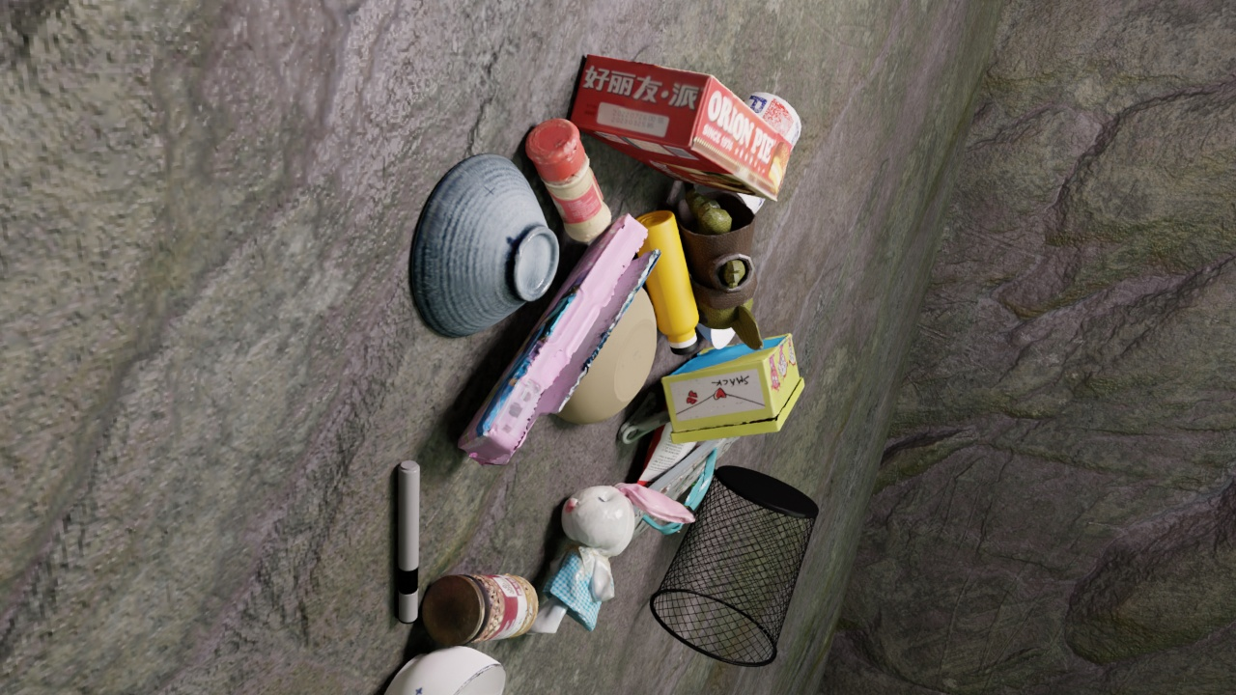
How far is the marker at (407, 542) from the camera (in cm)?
66.8
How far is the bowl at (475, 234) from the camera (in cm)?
63.3
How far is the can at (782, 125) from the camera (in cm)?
95.6
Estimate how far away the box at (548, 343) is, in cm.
72.0
